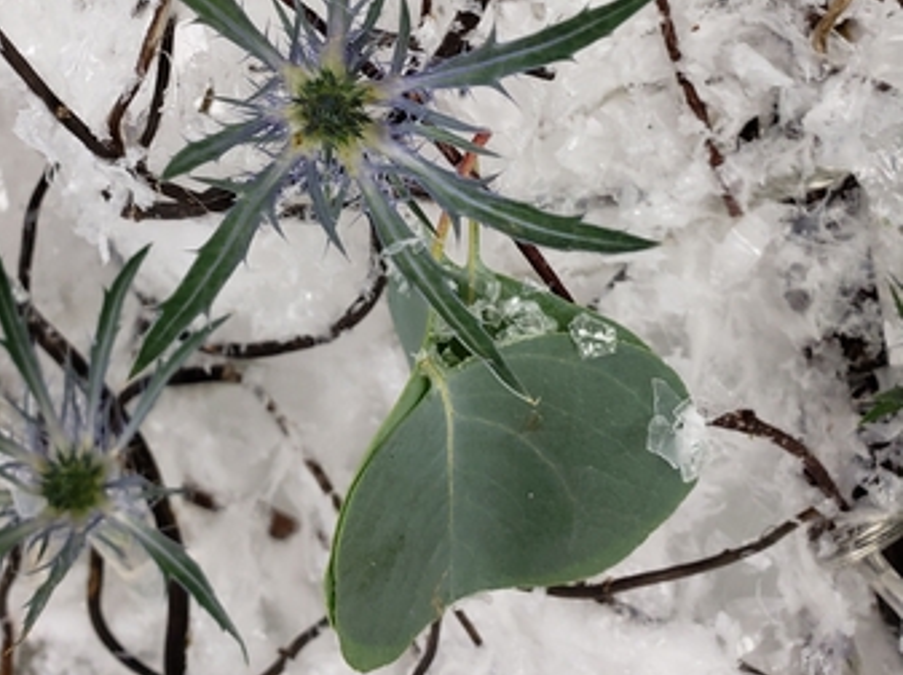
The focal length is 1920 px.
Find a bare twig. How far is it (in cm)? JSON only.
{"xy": [676, 44], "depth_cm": 25.9}
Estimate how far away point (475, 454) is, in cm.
23.3
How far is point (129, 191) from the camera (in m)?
0.26
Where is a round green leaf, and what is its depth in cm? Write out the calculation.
Pixel: (502, 483)
Opposite edges: (328, 601), (671, 370)
Span in the image = √((671 − 328)² + (601 − 370)²) = 414 px
Physical span ≈ 5.0 cm
Depth = focal length × physical span ÷ span in the image = 1920 × 5.0 ÷ 414 = 23.2 cm
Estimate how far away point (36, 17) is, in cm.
27.2
